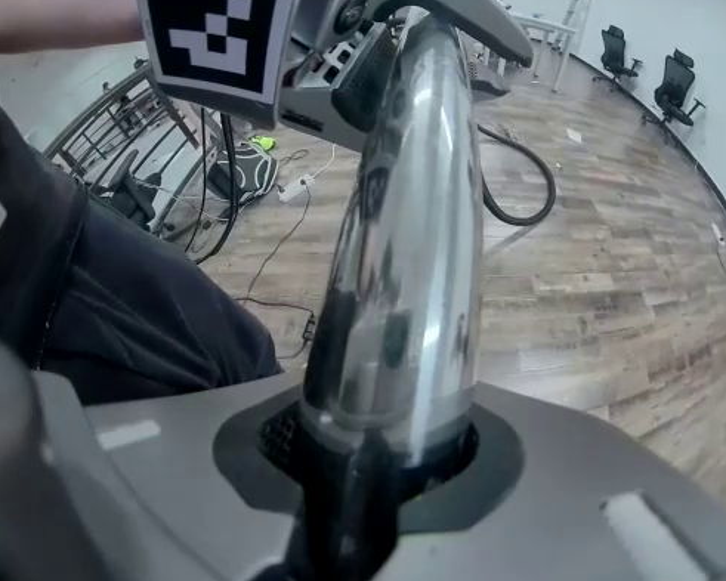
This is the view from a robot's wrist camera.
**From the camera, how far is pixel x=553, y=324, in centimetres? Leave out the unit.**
74.7

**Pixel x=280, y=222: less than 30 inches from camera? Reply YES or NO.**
NO

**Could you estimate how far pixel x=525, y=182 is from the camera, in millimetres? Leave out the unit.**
1008

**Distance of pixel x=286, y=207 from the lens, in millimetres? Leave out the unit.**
1182

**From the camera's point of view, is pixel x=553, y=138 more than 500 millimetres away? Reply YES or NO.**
YES

